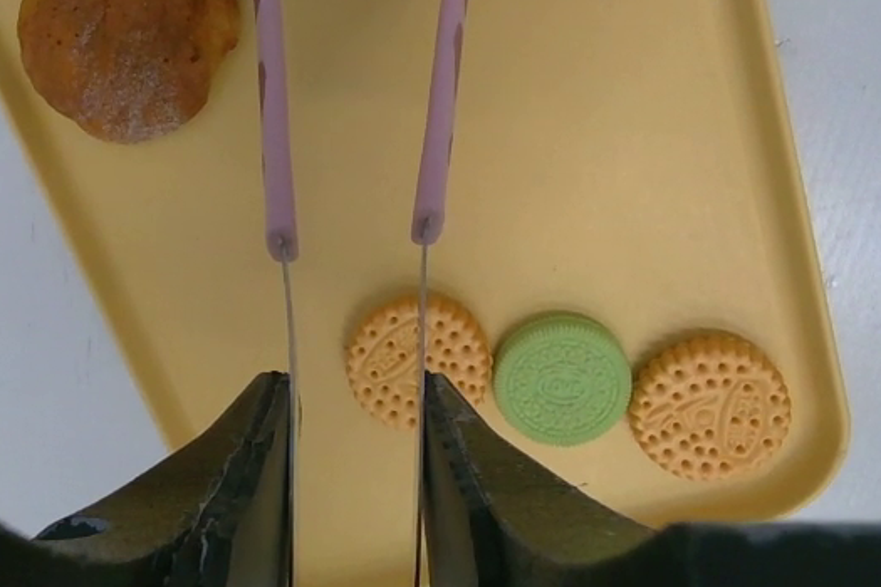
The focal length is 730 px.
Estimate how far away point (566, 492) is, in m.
0.09
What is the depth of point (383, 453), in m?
0.27
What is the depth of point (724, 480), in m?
0.25
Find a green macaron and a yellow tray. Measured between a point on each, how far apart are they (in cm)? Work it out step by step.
Green macaron: pixel (563, 364), depth ≈ 23.8 cm
Yellow tray: pixel (626, 210), depth ≈ 22.6 cm
Difference in the image plane ≈ 5.2 cm
Depth difference = 23.8 - 22.6 = 1.2 cm
Distance = √(difference in the image plane² + depth difference²) = √(5.2² + 1.2²) = 5.3 cm
